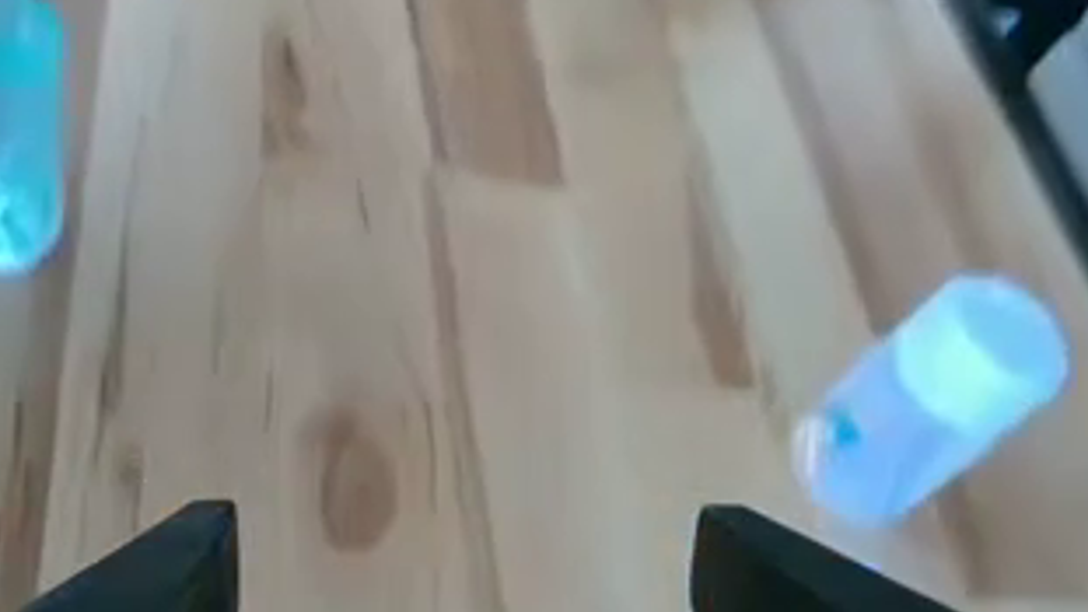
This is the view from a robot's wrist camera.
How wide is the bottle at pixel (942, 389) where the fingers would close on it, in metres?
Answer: 0.032m.
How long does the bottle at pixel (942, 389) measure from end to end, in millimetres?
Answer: 67mm.
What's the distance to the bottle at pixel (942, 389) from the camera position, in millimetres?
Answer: 243mm.
